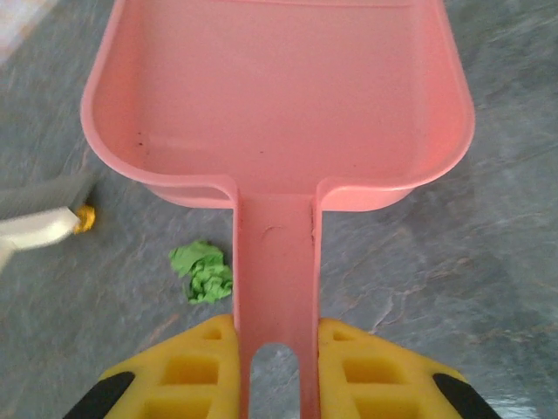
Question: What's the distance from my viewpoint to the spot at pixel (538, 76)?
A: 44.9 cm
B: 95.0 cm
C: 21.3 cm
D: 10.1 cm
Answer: C

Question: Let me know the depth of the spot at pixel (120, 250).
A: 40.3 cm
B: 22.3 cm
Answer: A

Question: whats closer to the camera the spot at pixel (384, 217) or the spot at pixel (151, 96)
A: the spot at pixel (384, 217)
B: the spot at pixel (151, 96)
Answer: B

